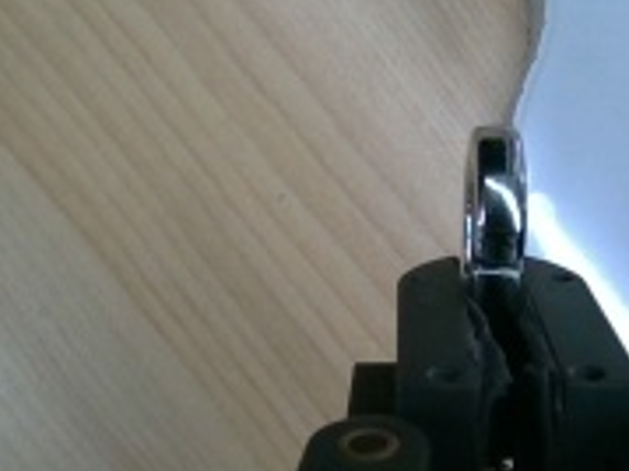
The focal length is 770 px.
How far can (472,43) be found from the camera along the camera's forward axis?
220mm

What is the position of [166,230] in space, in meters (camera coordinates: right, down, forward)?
(-0.040, -0.001, 0.219)

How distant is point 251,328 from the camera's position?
213mm

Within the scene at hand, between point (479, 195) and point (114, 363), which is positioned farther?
point (114, 363)

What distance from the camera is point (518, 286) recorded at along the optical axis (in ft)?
0.346

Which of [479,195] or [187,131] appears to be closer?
[479,195]

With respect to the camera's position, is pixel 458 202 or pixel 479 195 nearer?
pixel 479 195

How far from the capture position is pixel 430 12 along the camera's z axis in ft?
0.730

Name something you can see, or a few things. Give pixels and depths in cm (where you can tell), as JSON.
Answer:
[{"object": "bench", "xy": [26, 121], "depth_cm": 22.7}, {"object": "shiny metal ring", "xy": [493, 205]}]

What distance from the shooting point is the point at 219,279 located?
0.707ft

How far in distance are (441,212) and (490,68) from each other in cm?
4.5

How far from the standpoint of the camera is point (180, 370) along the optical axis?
21.3 cm

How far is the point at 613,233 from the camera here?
0.645 ft

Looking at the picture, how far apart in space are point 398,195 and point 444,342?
0.130 metres

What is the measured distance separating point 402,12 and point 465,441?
170mm

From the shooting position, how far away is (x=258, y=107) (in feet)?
0.729

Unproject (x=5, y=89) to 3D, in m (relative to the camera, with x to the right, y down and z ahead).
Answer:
(-0.085, -0.040, 0.228)
